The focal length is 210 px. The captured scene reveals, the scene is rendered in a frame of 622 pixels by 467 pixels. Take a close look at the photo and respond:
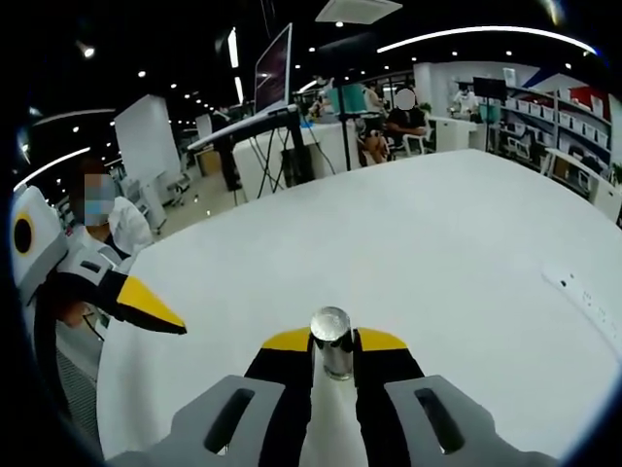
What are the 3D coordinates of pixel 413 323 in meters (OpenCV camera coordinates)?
(0.072, 0.070, 0.146)

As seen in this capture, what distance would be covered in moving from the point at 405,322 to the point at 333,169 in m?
1.852

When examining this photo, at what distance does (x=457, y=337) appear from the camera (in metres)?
0.124

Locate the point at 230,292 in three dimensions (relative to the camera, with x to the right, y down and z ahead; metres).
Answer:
(-0.104, 0.061, 0.205)

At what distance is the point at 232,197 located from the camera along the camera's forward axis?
2785mm

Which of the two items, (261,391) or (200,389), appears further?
(200,389)

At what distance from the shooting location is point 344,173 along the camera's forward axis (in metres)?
0.471

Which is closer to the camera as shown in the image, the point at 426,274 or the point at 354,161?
the point at 426,274

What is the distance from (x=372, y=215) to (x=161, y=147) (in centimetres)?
406.2

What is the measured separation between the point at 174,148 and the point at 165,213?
1.438 m

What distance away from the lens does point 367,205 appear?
0.319 metres

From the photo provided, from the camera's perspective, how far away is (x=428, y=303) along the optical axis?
158 mm

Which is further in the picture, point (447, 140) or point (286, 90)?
point (447, 140)

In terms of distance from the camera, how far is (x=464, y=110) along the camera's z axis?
2.912m

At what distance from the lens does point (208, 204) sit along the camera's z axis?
277.0 cm

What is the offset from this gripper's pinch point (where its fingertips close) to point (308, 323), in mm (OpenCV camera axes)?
(-18, 11, 38)

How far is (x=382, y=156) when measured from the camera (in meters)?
1.906

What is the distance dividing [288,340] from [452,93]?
5.922 meters

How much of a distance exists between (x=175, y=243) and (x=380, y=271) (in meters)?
0.368

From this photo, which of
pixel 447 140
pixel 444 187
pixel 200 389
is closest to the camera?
pixel 200 389

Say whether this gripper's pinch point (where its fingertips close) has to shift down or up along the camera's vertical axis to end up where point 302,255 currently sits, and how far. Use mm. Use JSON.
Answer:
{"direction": "up", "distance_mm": 40}

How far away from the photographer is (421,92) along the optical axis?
371.5cm

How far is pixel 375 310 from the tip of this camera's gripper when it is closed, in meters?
0.055

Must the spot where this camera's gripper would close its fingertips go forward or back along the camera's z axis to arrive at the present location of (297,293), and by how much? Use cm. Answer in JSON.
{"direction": "forward", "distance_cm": 6.9}

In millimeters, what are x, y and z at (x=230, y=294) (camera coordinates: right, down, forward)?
(-103, 62, 202)

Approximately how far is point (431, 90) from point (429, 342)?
5.712 metres

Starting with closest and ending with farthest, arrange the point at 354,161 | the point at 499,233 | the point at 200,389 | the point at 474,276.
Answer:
1. the point at 200,389
2. the point at 474,276
3. the point at 499,233
4. the point at 354,161
